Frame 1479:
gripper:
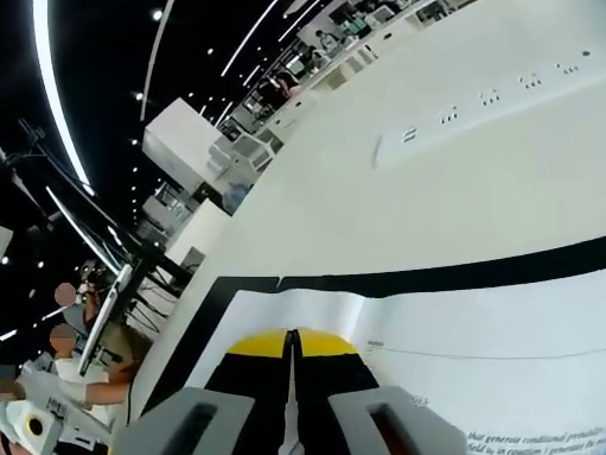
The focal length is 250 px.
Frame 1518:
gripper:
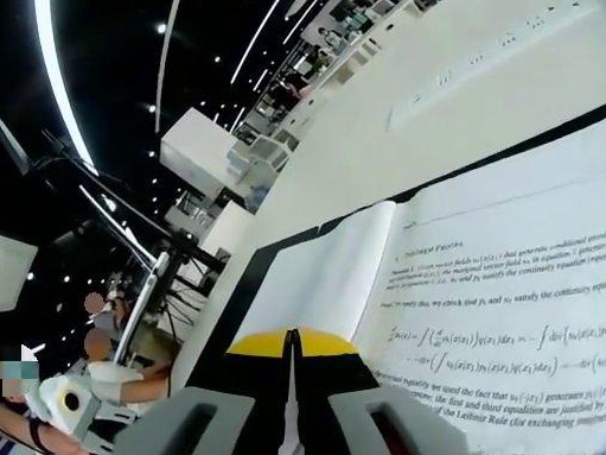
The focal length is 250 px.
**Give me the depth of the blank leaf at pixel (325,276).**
0.162 metres

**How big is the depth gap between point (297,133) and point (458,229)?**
2.671 metres

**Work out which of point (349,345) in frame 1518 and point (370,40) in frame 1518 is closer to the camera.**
point (349,345) in frame 1518

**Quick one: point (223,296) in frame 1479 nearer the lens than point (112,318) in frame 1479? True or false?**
true

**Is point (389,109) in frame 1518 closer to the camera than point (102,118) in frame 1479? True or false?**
true

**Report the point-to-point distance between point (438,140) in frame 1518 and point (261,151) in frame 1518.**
3.303 metres

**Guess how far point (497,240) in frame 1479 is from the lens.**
0.086 metres

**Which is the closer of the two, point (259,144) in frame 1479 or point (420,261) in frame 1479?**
point (420,261) in frame 1479

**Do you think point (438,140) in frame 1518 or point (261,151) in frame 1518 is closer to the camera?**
point (438,140) in frame 1518

